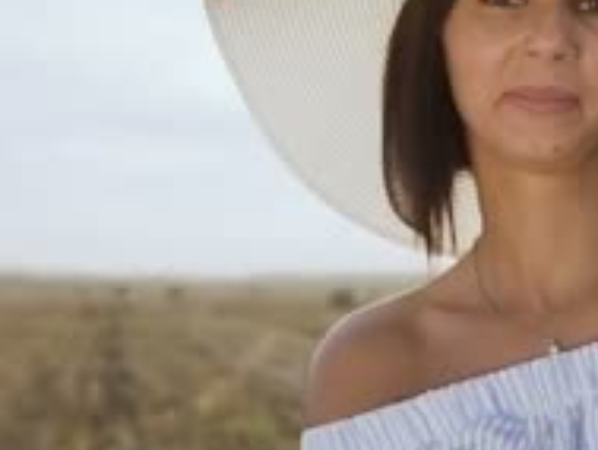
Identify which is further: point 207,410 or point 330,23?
point 207,410

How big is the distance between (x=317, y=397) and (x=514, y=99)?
559mm

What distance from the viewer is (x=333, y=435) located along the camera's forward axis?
2936 mm

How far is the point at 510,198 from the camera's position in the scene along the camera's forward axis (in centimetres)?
322

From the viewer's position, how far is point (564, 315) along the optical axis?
3.10 metres

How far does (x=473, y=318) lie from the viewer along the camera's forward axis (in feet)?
10.4

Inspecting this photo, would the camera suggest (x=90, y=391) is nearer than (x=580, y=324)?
No

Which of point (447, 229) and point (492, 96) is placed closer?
point (492, 96)

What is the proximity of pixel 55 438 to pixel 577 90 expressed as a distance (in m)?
12.0

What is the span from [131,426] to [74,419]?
1172 mm

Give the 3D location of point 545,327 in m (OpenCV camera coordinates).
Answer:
(0.40, 0.17, 3.09)

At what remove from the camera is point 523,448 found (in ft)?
9.25

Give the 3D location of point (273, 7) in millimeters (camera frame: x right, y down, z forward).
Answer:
(-45, -391, 3488)

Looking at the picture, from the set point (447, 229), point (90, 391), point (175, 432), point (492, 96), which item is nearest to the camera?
point (492, 96)

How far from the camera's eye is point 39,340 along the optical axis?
31.9 metres

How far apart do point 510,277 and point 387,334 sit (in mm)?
259

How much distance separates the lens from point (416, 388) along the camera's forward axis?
119 inches

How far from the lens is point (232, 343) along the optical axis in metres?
28.5

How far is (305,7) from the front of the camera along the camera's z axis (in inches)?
136

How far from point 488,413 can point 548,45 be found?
22.1 inches

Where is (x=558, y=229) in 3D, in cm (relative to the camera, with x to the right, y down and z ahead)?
(43, 1, 318)

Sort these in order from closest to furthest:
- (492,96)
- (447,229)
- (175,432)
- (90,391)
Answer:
1. (492,96)
2. (447,229)
3. (175,432)
4. (90,391)

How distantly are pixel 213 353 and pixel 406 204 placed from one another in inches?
877
